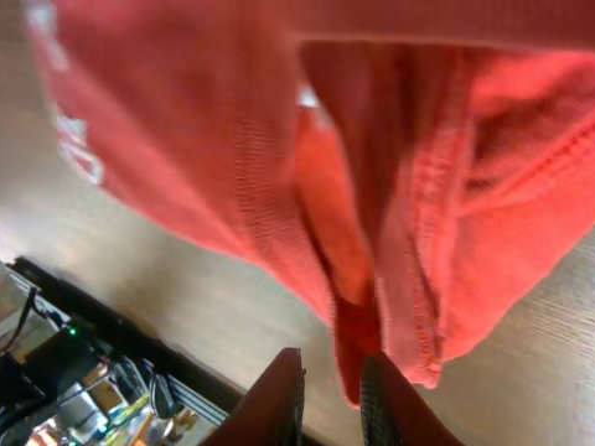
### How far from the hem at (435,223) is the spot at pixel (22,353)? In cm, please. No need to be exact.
51 cm

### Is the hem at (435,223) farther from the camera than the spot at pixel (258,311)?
no

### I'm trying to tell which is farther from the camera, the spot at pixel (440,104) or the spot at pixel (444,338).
the spot at pixel (444,338)

